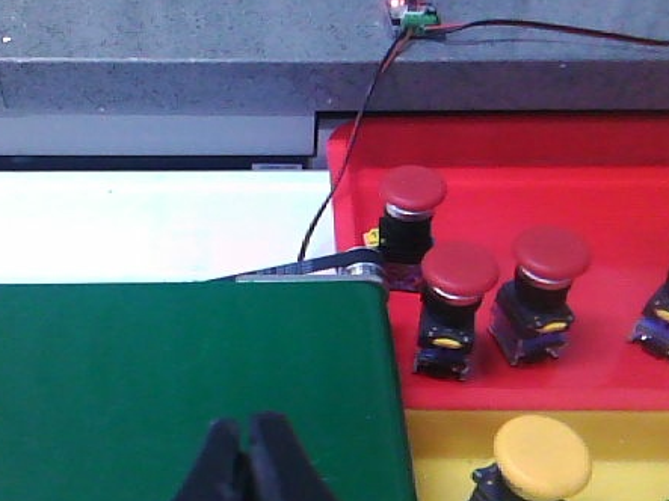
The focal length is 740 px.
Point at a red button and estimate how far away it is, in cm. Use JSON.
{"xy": [411, 187], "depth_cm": 42.3}
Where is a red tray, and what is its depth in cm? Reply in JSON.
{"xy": [622, 180], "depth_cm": 54.1}
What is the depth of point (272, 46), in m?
0.509
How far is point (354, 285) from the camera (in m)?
0.380
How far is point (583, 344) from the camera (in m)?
0.434
